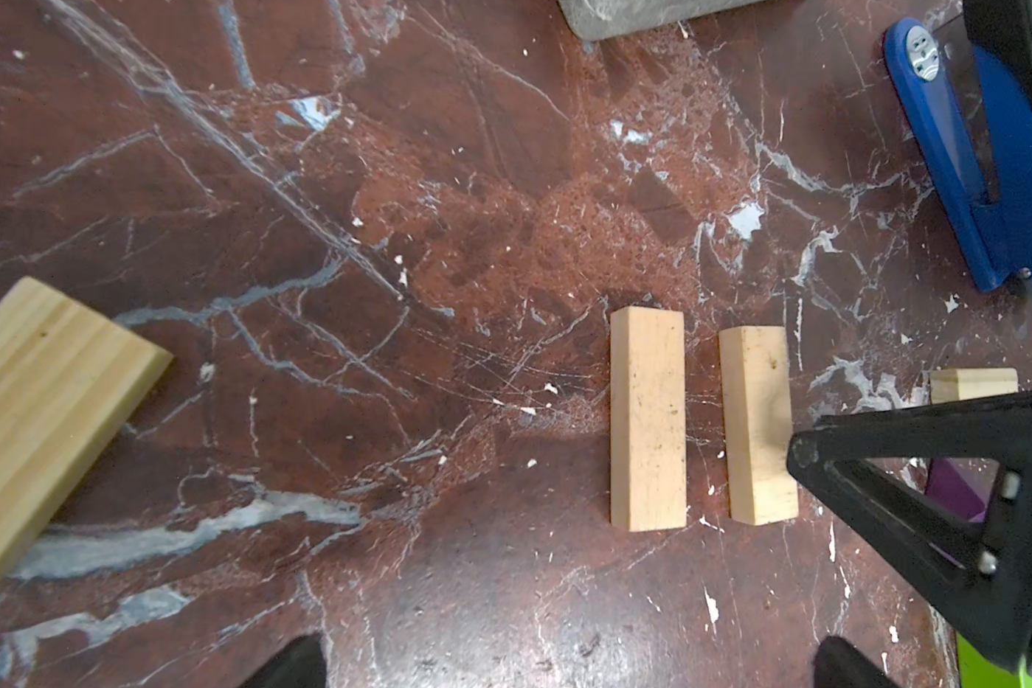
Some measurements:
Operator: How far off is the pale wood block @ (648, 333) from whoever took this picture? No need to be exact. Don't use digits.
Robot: eighteen centimetres
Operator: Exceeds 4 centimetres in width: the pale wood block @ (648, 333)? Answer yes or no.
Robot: no
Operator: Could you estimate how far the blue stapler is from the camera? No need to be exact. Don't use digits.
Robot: twenty-eight centimetres
